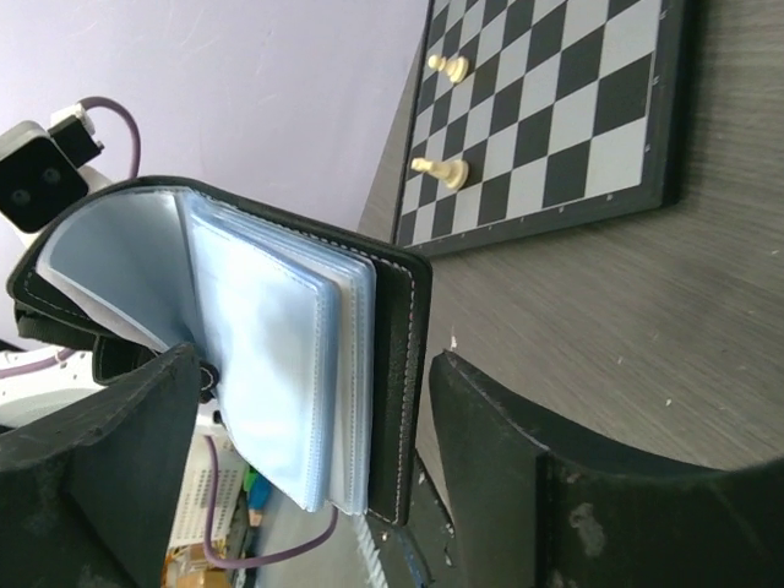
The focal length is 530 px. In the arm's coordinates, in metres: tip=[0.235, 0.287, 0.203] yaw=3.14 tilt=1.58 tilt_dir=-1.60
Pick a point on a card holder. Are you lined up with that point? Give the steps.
Card holder: pixel (385, 459)
Going straight down, the gripper lands at: (314, 355)
Error right in the image ≈ -0.013 m (measured in the arm's xy plane; from this camera angle, the point appears right of the landing spot)
Error up in the image ≈ -0.022 m
Image right, in the arm's axes = (cos(yaw), sin(yaw)) = (cos(3.14), sin(3.14)) = (-1.000, 0.002)
Image up, in the arm's axes = (-sin(yaw), cos(yaw)) = (-0.002, -1.000)
Move = error right × image right + error up × image up = -0.013 × (-1.000, 0.002) + (-0.022) × (-0.002, -1.000) = (0.013, 0.022) m
New position = tip + move = (0.235, 0.287) + (0.013, 0.022) = (0.248, 0.309) m
Distance to move = √(0.013² + 0.022²) = 0.026 m
Lined up (within 0.02 m)? 0.026 ≥ 0.02, so no
